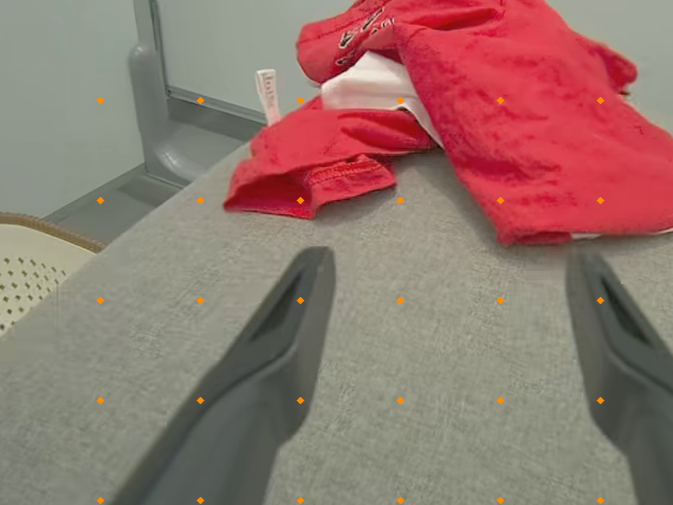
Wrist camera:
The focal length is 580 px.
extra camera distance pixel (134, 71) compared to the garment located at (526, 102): 52.9 cm
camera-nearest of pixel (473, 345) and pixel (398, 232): pixel (473, 345)
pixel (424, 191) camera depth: 33.2 cm
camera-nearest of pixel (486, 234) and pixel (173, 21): pixel (486, 234)
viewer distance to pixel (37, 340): 26.8 cm
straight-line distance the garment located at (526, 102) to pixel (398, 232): 9.9 cm
